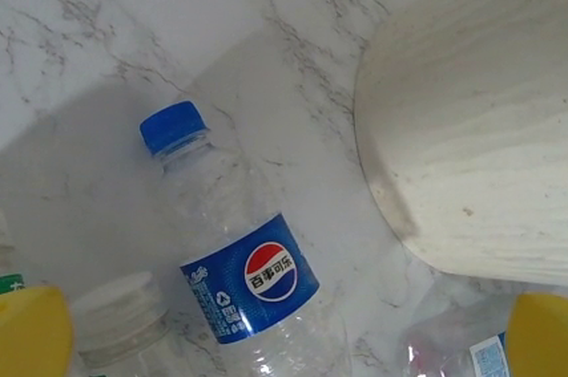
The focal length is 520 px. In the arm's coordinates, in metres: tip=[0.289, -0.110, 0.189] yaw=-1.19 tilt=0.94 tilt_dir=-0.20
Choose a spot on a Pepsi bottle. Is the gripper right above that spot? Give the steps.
Pepsi bottle: pixel (248, 276)
Spot straight below the gripper: (55, 287)
Gap right in the picture ≈ 0.068 m
Gap up in the picture ≈ 0.006 m
Picture right, in the arm's axes = (cos(yaw), sin(yaw)) = (cos(-1.19), sin(-1.19)) = (0.372, -0.928)
Picture up, in the arm's axes = (-sin(yaw), cos(yaw)) = (0.928, 0.372)
Move = gap right × picture right + gap up × picture up = 0.068 × (0.372, -0.928) + 0.006 × (0.928, 0.372) = (0.031, -0.061) m
Target = tip + move = (0.289, -0.110) + (0.031, -0.061) = (0.320, -0.171) m
Distance to move = √(0.031² + (-0.061)²) = 0.068 m
Lined up (within 0.02 m)? 0.068 ≥ 0.02, so no
